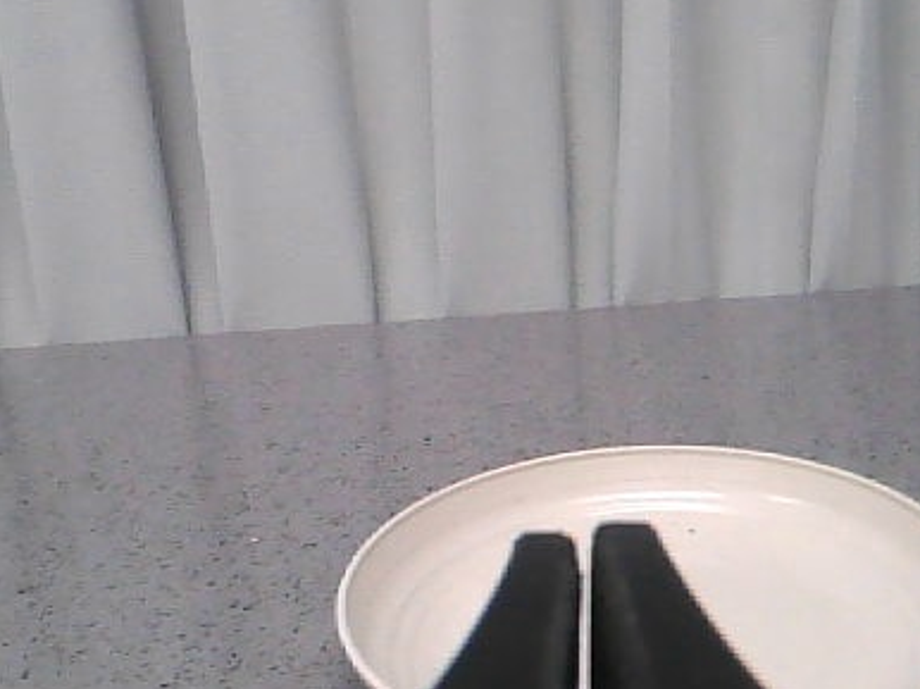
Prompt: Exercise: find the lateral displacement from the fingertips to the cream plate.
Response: Right by 8.9 cm

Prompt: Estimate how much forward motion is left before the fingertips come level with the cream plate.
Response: 22.6 cm

